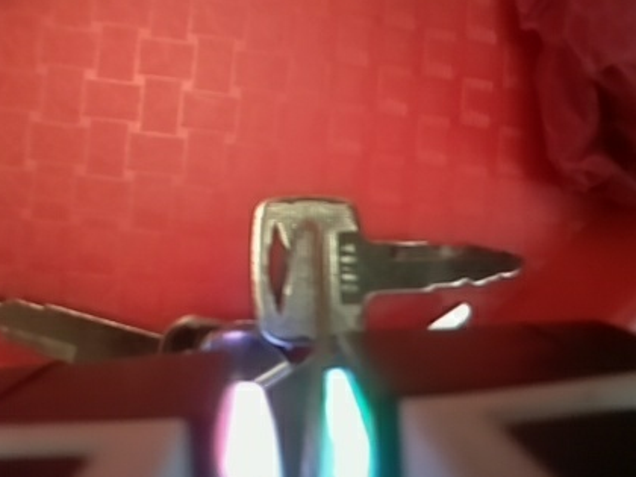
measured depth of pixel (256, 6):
0.088 meters
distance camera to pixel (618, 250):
0.090 meters
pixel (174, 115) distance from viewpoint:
0.086 meters
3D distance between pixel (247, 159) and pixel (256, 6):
0.028 meters
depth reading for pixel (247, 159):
0.088 meters
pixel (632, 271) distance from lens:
0.085 meters
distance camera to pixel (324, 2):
0.090 meters
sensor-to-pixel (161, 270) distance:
0.086 meters
